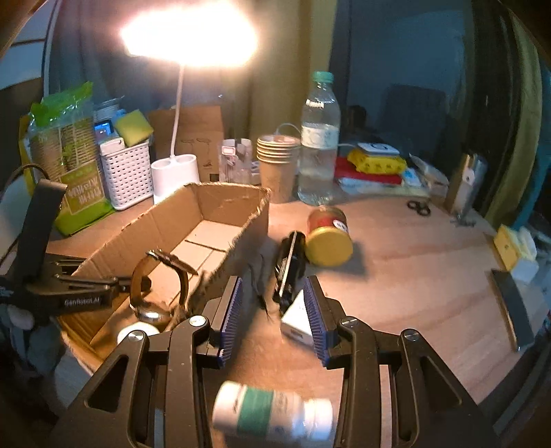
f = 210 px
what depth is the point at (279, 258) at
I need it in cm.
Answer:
About 24.1 cm.
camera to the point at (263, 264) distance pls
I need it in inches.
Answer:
About 10.1 in.
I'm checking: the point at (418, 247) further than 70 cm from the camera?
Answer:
No.
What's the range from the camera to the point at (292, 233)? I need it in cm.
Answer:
About 24.5 cm.
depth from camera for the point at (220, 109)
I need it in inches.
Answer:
About 12.9 in.
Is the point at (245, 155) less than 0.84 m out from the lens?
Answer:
Yes.
